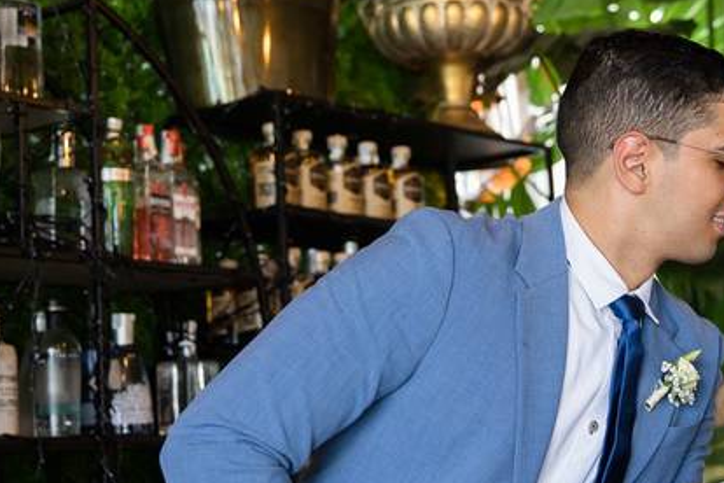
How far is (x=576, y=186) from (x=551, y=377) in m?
0.32

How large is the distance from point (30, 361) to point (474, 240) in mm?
1532

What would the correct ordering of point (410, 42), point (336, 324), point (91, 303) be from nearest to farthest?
point (336, 324) < point (91, 303) < point (410, 42)

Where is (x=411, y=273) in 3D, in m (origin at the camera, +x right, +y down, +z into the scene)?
(0.06, 0.04, 2.09)

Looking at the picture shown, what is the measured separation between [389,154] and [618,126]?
2.16 meters

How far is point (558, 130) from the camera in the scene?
241 centimetres

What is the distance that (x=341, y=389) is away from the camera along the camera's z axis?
2031 millimetres

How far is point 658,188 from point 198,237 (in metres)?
1.72

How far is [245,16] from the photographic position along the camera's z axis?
390 centimetres

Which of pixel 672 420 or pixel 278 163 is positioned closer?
pixel 672 420

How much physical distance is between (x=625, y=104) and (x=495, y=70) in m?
2.67

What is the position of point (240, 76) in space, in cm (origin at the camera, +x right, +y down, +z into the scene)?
(-28, -38, 391)

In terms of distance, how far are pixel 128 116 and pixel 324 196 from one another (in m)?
0.50

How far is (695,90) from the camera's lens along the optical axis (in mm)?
2288

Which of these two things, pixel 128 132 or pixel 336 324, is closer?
pixel 336 324

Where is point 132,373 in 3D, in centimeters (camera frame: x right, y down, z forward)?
(-48, 27, 355)

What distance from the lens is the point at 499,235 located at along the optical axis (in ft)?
7.30

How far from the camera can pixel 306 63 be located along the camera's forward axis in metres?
4.00

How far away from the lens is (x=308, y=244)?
4299 millimetres

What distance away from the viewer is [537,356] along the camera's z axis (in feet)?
7.04

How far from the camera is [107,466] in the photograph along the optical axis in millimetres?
3363

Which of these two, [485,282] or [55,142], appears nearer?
[485,282]

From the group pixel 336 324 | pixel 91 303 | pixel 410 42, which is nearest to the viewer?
pixel 336 324
